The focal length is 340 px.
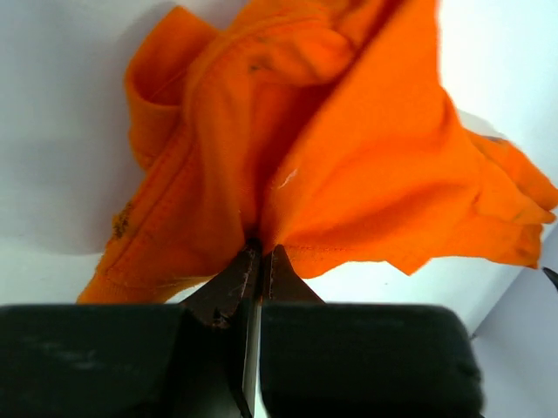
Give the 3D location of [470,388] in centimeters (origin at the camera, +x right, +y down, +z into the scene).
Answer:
(1.7, 1.5, 3.0)

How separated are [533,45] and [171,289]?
302 millimetres

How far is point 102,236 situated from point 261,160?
68 millimetres

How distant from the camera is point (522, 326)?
780 mm

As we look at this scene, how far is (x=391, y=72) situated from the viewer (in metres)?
0.14

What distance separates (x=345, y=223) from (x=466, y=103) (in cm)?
14.8

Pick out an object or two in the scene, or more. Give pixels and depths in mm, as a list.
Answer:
- t-shirt [288, 148]: 135 mm

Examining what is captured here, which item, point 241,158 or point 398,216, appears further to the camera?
point 398,216

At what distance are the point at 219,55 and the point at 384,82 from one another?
7.4 centimetres

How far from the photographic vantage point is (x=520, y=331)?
78.2 centimetres

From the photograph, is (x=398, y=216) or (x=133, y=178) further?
(x=398, y=216)

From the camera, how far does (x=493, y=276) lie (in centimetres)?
60.3

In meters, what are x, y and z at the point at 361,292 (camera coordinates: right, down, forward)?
(0.072, 0.070, 0.301)

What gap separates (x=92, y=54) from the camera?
99 mm

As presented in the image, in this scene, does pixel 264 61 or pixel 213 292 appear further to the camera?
pixel 264 61

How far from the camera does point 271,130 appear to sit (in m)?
0.13

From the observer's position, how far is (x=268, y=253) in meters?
0.13

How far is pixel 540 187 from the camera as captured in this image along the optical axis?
412 mm
